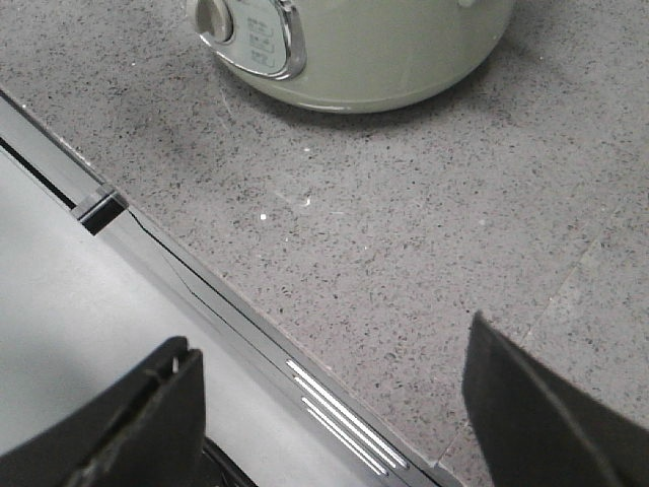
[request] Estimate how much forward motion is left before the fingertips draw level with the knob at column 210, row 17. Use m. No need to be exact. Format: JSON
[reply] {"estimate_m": 0.23}
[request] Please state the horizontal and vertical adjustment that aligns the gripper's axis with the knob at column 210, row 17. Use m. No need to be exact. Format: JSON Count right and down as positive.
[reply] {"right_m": -0.07, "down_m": -0.09}
